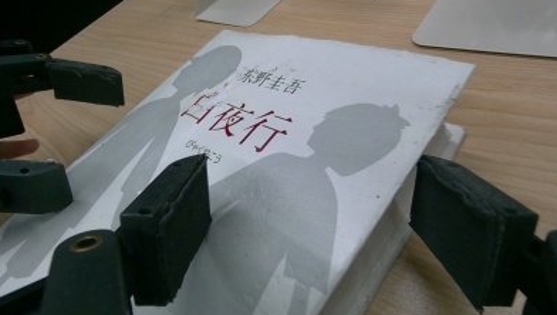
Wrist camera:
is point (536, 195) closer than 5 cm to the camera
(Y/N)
N
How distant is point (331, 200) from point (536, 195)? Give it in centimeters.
approx. 8.3 cm
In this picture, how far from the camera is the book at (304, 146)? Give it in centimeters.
approx. 10.7 cm
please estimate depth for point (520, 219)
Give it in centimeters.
approx. 5.9 cm
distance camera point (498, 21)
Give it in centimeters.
approx. 16.9 cm
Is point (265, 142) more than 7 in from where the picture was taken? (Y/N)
N
